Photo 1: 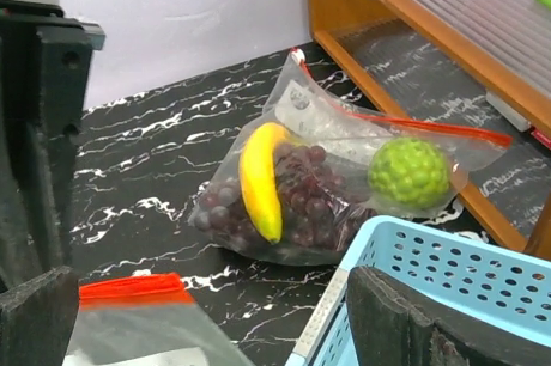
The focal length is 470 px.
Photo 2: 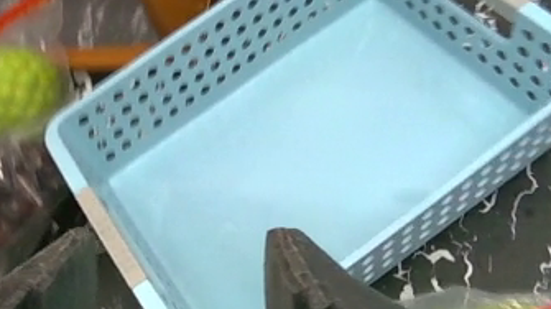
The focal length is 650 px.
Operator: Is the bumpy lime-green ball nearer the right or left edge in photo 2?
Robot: Left.
